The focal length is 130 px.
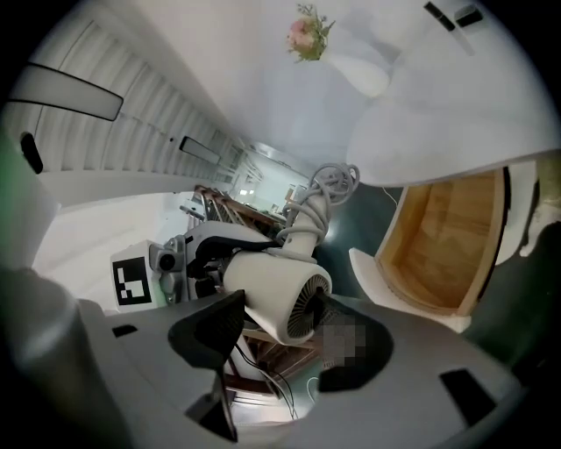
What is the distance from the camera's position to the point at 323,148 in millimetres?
1382

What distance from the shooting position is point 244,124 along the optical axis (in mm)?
1574

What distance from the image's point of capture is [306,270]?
0.090 metres

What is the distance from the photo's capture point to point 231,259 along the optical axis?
144 mm

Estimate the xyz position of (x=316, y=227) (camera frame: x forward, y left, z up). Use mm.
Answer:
(130, -36, -1)

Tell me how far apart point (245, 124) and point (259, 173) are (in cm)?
316.8

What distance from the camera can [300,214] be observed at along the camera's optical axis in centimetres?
14.0

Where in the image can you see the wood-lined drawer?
[437, 236]

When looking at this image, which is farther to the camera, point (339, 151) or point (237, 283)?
point (339, 151)

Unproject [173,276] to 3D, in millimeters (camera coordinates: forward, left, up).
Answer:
(118, 117, -55)

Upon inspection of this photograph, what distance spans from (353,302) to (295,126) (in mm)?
1539

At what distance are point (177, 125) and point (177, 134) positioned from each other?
0.134 m

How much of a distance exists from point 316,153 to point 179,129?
1.980 m

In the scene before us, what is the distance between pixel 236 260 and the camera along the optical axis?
0.136 m

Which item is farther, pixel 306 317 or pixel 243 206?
pixel 243 206

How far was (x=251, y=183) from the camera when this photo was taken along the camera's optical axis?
4.735 m

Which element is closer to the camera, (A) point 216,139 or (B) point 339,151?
(B) point 339,151

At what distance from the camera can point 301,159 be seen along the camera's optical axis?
6.847 feet
